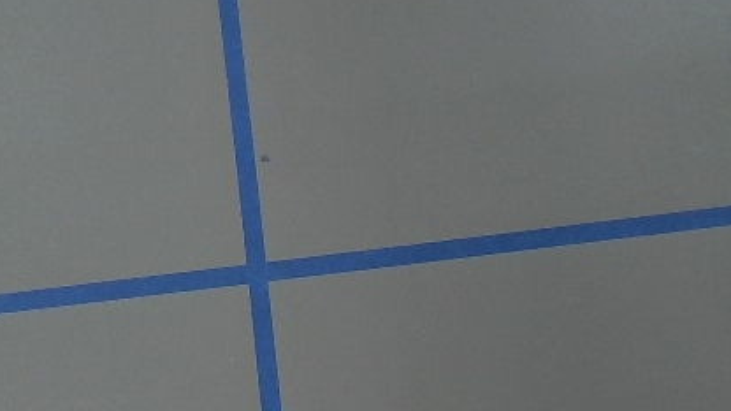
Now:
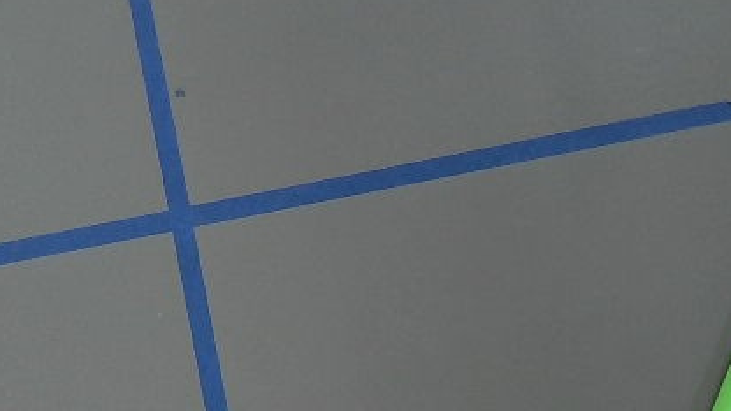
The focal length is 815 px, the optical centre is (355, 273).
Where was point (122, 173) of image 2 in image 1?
[207, 227]
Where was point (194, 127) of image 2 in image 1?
[275, 190]
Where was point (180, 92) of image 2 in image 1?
[265, 158]
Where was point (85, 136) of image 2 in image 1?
[177, 191]
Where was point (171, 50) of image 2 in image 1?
[260, 119]
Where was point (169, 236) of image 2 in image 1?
[245, 288]
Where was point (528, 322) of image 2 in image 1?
[570, 394]
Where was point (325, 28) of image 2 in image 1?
[402, 109]
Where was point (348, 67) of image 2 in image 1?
[420, 146]
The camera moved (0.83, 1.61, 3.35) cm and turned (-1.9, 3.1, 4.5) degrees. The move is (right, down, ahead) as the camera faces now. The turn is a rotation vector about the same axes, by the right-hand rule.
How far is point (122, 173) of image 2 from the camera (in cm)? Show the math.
Match in image 1: (207, 227)
Lens distortion: small
Corrected for the turn = (207, 227) rotated by (1.9, -3.1, -4.5) degrees = (156, 213)
Disparity in y = 213 - 173 = 40 px
Pixels from centre = 213 - 273 = -60 px
Depth = (focal length * move down - pixels from centre * move ahead) / disparity = (815 * 1.61 - (-60) * 3.35) / 40 = (1312.15 - (-201)) / 40 = 1513.15 / 40 = 37.8 cm
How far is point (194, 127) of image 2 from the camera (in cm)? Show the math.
Match in image 1: (275, 190)
Lens distortion: small
Corrected for the turn = (275, 190) rotated by (1.9, -3.1, -4.5) degrees = (222, 170)
Disparity in y = 170 - 127 = 43 px
Pixels from centre = 170 - 273 = -103 px
Depth = (focal length * move down - pixels from centre * move ahead) / disparity = (815 * 1.61 - (-103) * 3.35) / 43 = (1312.15 - (-345.05)) / 43 = 1657.2 / 43 = 38.5 cm
